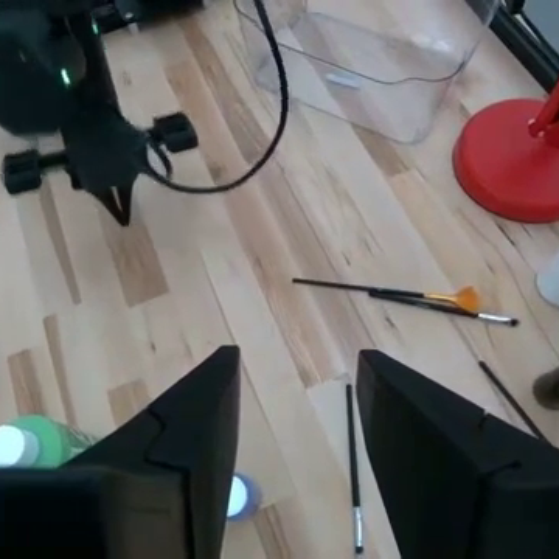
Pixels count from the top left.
1. how much left or right till im lined up with the bigger green bottle at x=30, y=443
Left by 0.153 meters.
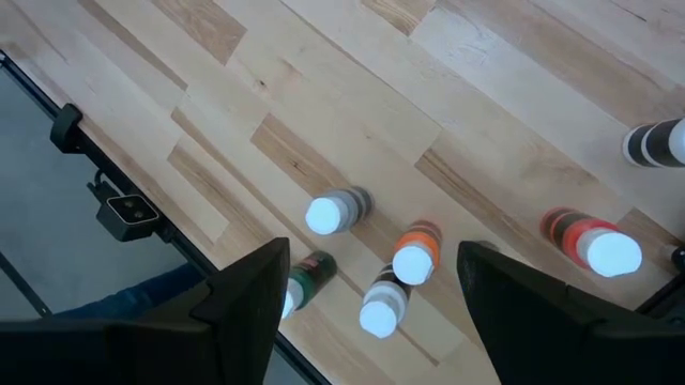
2. how much left or right till im lined up with the white-capped bottle at x=386, y=298
Right by 0.021 meters.
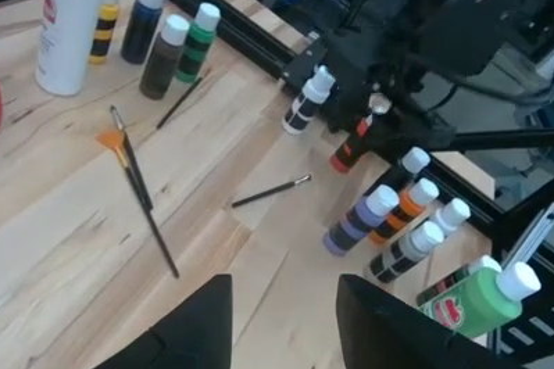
3. how much left or right till im lined up with the thin dark-handled paint brush at x=108, y=139
Left by 0.165 meters.
